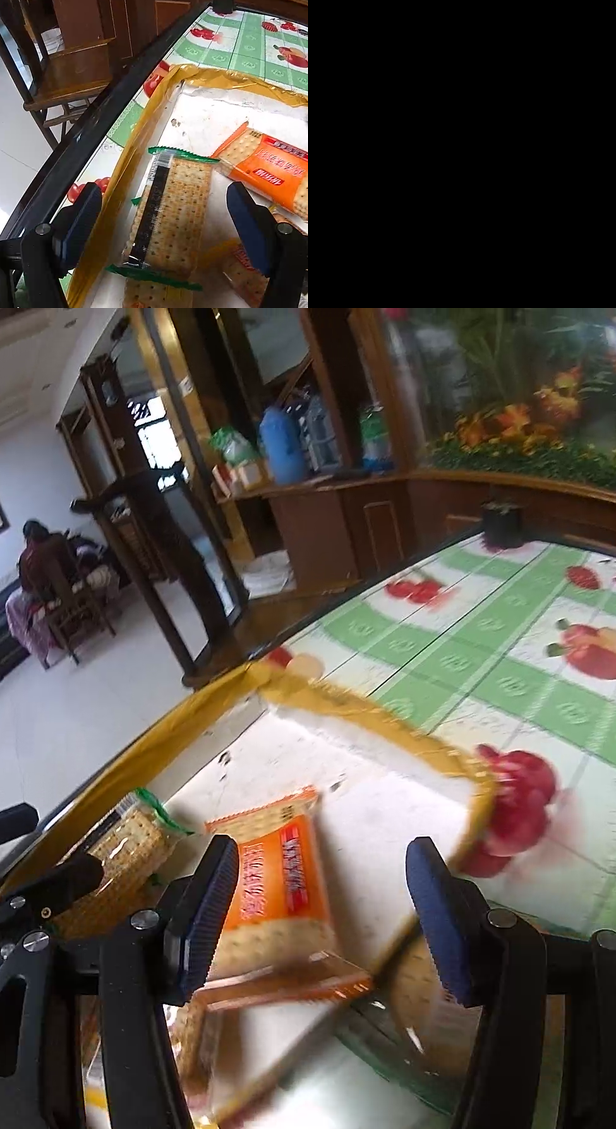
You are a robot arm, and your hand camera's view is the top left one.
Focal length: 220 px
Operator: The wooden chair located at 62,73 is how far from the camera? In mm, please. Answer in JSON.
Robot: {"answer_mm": 815}
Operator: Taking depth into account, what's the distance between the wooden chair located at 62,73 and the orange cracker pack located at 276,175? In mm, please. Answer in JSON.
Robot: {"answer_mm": 894}
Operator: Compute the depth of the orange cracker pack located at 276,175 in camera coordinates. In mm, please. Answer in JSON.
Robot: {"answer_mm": 153}
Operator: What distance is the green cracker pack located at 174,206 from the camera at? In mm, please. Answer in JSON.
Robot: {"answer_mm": 143}
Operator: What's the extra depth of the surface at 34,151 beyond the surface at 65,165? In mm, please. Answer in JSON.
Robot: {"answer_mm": 977}
